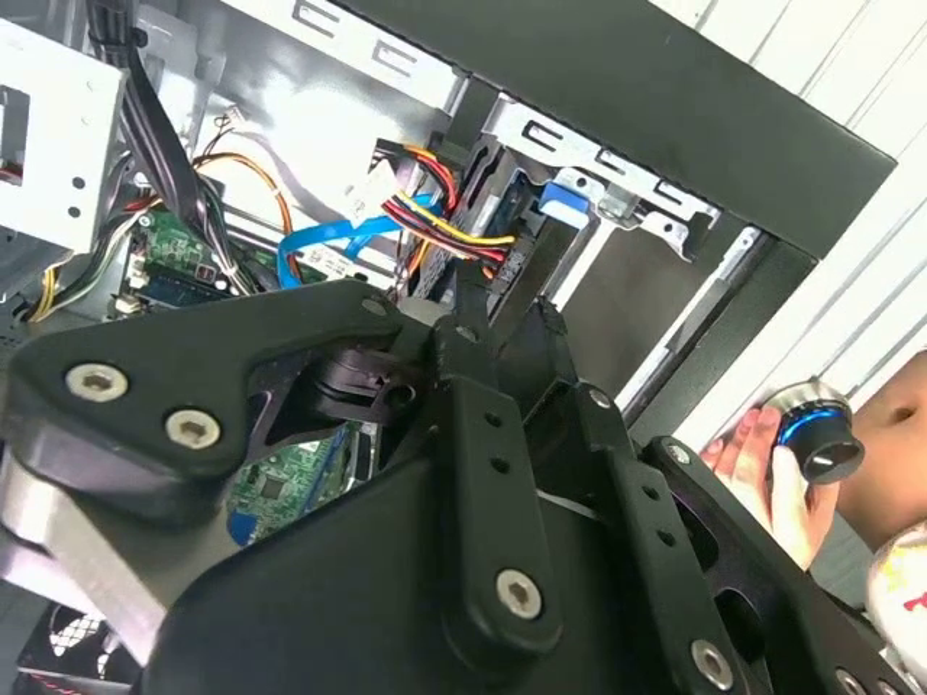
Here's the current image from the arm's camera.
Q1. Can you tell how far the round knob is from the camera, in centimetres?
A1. about 41 cm

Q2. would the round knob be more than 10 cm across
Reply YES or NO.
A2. NO

